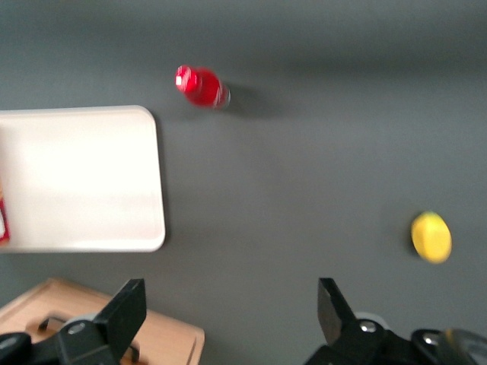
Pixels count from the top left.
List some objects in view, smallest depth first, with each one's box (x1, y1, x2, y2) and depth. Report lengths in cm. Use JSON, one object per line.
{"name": "red bottle", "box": [175, 65, 230, 109], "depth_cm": 35.0}
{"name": "yellow lemon", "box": [411, 211, 452, 264], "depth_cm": 49.3}
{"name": "white rectangular tray", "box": [0, 106, 165, 252], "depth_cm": 53.8}
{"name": "brown wooden tray", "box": [0, 278, 205, 365], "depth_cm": 54.6}
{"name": "red snack package", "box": [0, 185, 9, 246], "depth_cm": 55.7}

